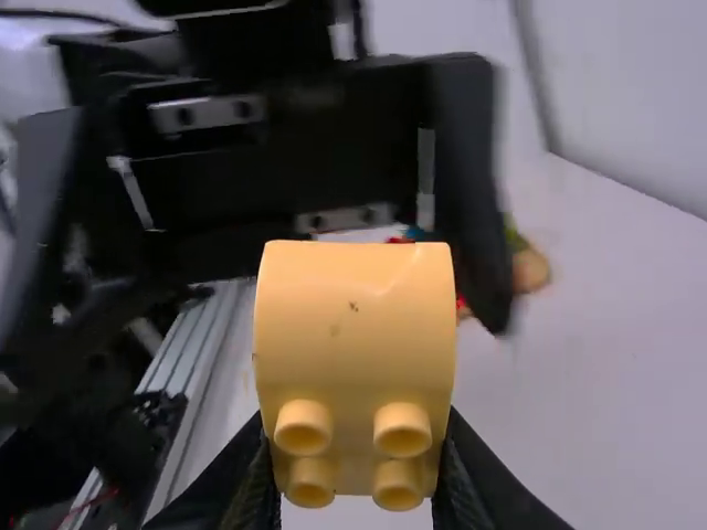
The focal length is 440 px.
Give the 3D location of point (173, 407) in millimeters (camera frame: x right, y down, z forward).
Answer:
(-233, 177, 554)

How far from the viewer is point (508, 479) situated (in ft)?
0.202

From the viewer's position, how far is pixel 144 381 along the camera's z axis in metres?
0.723

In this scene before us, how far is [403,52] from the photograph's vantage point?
759mm

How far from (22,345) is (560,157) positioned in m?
0.894

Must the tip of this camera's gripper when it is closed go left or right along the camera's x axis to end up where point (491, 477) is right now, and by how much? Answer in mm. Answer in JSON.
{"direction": "right", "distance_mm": 19}

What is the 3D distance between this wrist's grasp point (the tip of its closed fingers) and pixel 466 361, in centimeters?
40.2

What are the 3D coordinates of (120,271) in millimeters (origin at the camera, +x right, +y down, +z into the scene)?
(-68, 0, 125)

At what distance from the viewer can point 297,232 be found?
157 millimetres

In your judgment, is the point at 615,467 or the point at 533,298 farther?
the point at 533,298

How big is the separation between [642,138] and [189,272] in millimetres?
661

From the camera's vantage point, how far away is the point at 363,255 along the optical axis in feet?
0.243

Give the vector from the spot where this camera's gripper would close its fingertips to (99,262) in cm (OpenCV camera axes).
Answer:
(-6.9, -3.7, 2.1)

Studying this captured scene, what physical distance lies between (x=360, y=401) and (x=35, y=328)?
0.220ft

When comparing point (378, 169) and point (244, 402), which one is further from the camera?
point (244, 402)

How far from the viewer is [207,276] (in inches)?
6.26

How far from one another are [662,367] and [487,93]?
0.366 meters

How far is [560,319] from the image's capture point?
0.468m

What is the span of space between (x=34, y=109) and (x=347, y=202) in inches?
7.41

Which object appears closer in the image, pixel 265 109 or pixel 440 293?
pixel 440 293

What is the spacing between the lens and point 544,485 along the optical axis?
329mm

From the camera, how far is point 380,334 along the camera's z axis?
6.9 cm

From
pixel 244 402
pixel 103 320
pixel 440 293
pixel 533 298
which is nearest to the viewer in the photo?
pixel 440 293

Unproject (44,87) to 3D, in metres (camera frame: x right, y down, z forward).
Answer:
(-0.156, -0.092, 0.215)

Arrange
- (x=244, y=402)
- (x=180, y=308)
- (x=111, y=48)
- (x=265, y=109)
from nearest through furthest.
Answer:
(x=265, y=109) → (x=111, y=48) → (x=244, y=402) → (x=180, y=308)

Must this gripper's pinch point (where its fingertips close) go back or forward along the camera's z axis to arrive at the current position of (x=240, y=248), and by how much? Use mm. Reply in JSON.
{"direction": "forward", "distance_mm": 60}

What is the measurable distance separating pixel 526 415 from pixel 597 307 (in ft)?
0.517
